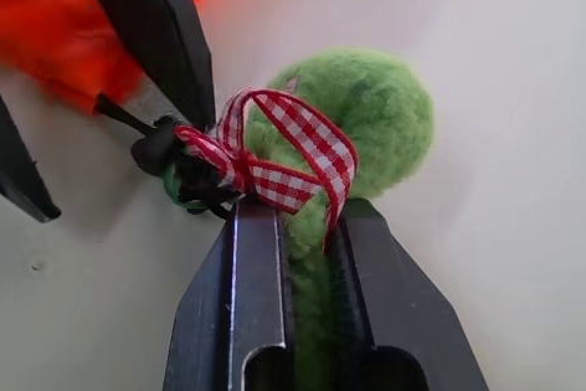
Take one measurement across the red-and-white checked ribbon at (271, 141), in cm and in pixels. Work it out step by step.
Physical size ≈ 1.9 cm
Edges: (248, 193), (292, 96)
Size in the image = √((292 - 248)² + (193 - 96)²) = 107 px
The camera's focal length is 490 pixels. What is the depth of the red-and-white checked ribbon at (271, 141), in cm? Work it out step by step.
Depth = focal length × physical size / size in the image = 490 × 1.9 / 107 = 8.7 cm
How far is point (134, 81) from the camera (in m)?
0.137
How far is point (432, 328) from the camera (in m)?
0.062
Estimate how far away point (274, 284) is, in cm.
6.6
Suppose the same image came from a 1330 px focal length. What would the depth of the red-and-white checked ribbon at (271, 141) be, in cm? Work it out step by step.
Depth = focal length × physical size / size in the image = 1330 × 1.9 / 107 = 23.6 cm
